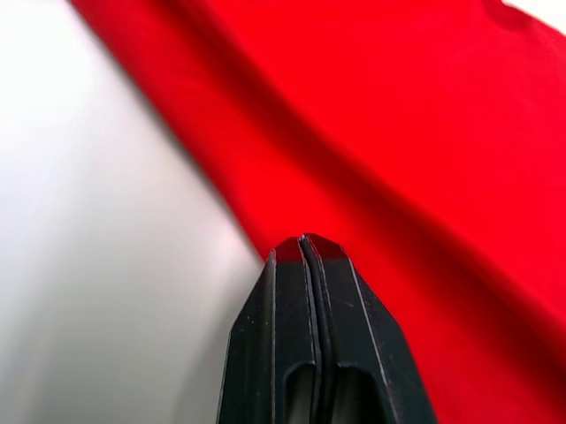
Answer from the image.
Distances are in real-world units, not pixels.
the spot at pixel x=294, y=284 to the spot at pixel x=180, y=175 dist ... 2.7 inches
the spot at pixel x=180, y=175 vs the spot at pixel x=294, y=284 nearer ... the spot at pixel x=294, y=284
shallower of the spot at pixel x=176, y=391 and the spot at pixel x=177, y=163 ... the spot at pixel x=176, y=391
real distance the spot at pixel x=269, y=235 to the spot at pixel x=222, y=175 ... 1.0 inches
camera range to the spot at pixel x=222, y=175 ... 4.5 inches
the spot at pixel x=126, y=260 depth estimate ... 4.2 inches
